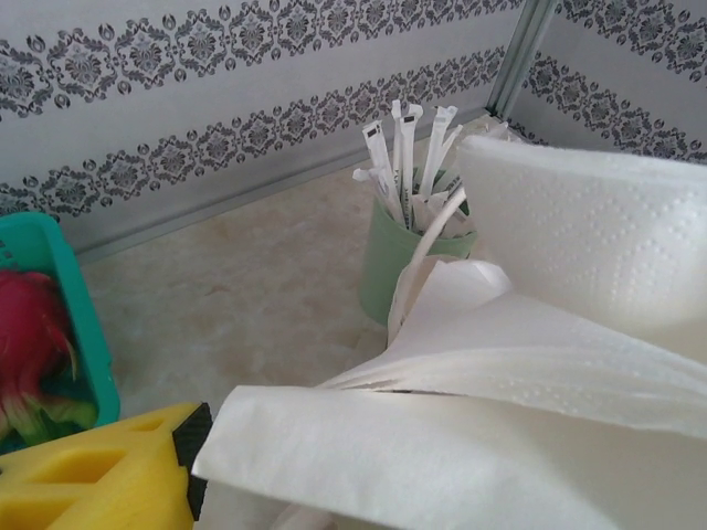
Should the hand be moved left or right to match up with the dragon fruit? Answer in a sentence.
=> The side of the gripper that the dragon fruit is on is the left.
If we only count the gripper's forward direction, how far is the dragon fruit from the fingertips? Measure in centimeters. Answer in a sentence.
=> Projected onto the approach axis, the distance from the fingertips to the dragon fruit comes to 23.1 cm.
